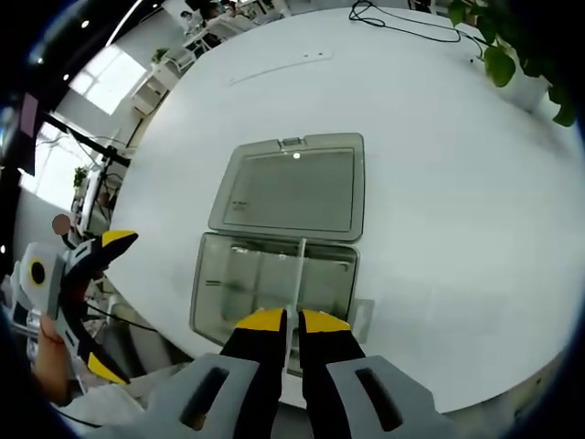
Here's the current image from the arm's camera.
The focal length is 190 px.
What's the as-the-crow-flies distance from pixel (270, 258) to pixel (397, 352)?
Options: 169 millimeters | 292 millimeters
169 millimeters
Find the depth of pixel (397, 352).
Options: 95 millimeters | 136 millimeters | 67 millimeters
136 millimeters
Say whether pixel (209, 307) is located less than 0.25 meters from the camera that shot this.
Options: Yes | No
Yes
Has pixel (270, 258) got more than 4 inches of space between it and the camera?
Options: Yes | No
Yes
